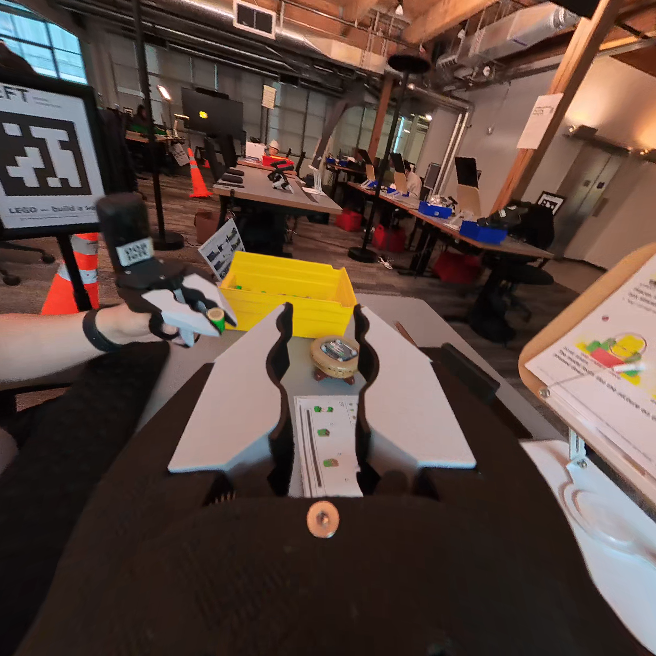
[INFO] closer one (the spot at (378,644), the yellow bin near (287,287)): The spot at (378,644)
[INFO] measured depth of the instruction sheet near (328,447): 15 inches
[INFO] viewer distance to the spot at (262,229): 79 inches
